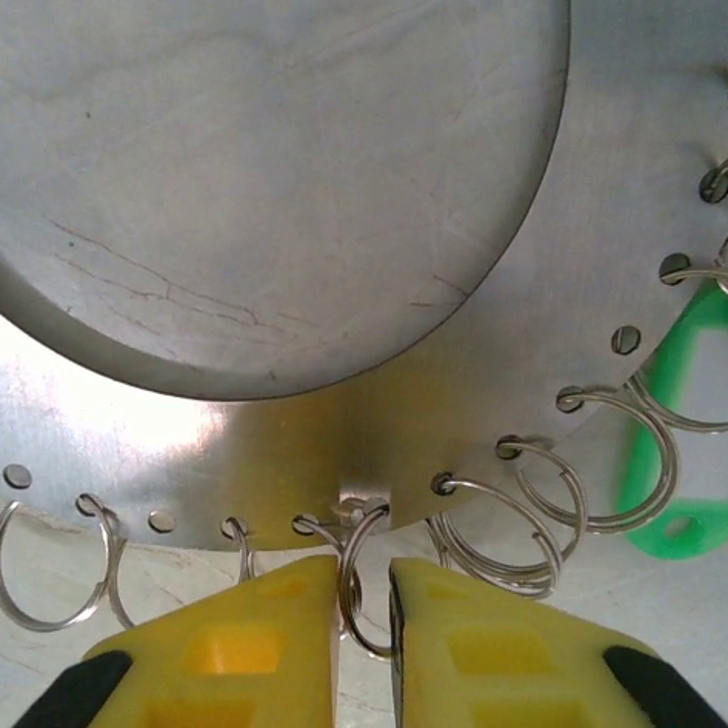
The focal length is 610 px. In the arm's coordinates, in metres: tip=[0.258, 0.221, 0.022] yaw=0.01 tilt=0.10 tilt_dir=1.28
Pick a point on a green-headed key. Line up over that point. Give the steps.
Green-headed key: at (704, 437)
Spot straight below the gripper: (363, 541)
Gap right in the image ≈ 0.055 m
Gap up in the image ≈ 0.019 m
Image right, in the arm's axes = (cos(yaw), sin(yaw)) = (cos(0.01), sin(0.01)) = (1.000, 0.010)
Image up, in the arm's axes = (-sin(yaw), cos(yaw)) = (-0.010, 1.000)
Move = gap right * image right + gap up * image up = 0.055 * (1.000, 0.010) + 0.019 * (-0.010, 1.000) = (0.055, 0.020) m
New position = tip + move = (0.258, 0.221) + (0.055, 0.020) = (0.313, 0.241) m
Length of the move = sqrt(0.055^2 + 0.020^2) = 0.059 m
Lined up before moving (within 0.02 m)? 0.059 >= 0.02, so no
